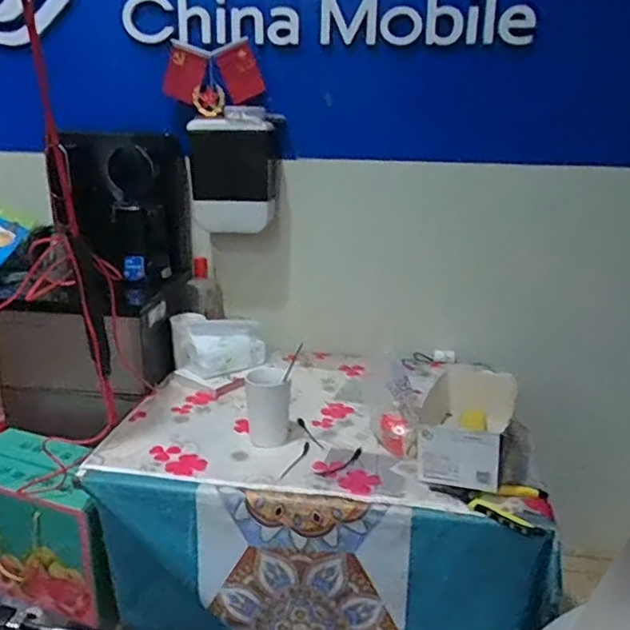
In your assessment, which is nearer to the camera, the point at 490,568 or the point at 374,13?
the point at 490,568

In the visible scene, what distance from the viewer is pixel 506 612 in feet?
2.716

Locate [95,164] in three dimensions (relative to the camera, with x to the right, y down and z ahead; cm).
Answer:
(-45.6, -31.3, 121.5)

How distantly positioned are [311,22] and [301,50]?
6.6 cm

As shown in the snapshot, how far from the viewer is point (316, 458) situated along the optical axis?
96.7 centimetres

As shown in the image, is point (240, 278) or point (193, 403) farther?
point (240, 278)

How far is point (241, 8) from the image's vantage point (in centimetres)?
119.2

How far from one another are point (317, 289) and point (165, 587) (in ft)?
2.472

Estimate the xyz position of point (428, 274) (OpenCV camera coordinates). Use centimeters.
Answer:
(30.3, -10.8, 155.7)

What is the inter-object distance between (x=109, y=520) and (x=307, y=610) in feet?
1.110

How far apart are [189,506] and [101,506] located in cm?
14.5

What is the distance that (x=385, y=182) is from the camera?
1.360m

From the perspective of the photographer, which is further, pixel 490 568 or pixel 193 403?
pixel 193 403

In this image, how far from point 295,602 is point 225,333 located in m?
0.562

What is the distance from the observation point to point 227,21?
1.205 metres

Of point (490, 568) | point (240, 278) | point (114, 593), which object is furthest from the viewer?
point (240, 278)

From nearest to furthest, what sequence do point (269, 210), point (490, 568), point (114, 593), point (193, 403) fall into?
point (490, 568) → point (114, 593) → point (193, 403) → point (269, 210)

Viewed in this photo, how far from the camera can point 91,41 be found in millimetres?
1317

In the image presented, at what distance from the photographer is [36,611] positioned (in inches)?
41.52

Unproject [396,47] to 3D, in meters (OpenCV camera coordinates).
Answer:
(0.174, -0.572, 1.251)

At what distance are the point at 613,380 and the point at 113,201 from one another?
1328mm

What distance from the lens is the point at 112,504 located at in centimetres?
90.6

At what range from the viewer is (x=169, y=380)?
1241 millimetres
